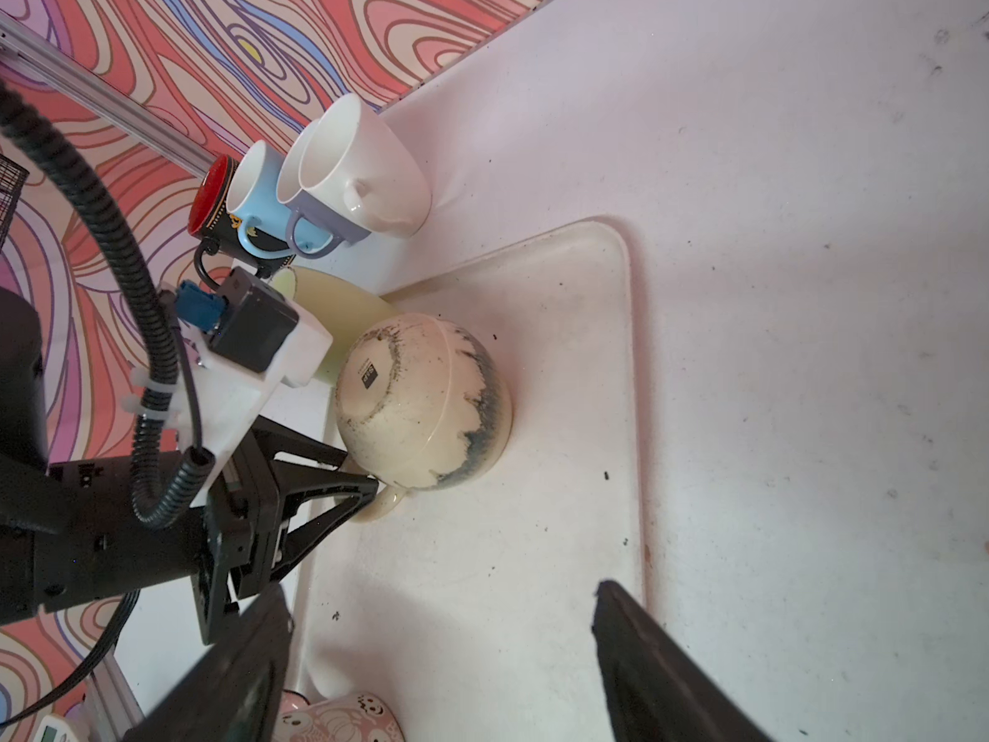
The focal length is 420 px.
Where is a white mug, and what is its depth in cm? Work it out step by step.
Position in the image: (360, 172)
Opposite edges: (333, 209), (399, 141)
Size in the image = √((399 − 333)² + (209 − 141)²) = 95 px
Real size ≈ 7.6 cm
Distance = focal length × real size ÷ size in the image = 420 × 7.6 ÷ 95 = 33.6 cm
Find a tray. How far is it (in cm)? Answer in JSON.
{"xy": [447, 597], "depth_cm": 26.5}
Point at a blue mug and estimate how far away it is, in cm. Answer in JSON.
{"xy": [252, 201], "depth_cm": 44.5}
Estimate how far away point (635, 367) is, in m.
0.229
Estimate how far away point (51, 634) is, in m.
0.593
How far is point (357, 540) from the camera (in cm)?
33.2
